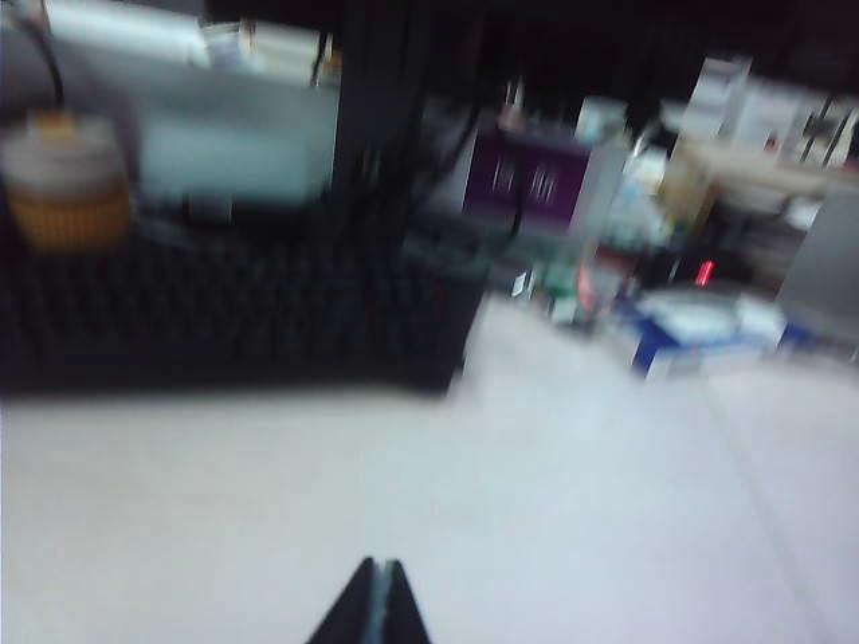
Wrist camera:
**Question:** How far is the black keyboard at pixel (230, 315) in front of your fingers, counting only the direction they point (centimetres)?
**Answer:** 32.6cm forward.

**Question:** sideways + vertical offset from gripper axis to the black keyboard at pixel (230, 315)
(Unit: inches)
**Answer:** Move 5.8in to the left and 5.2in down.

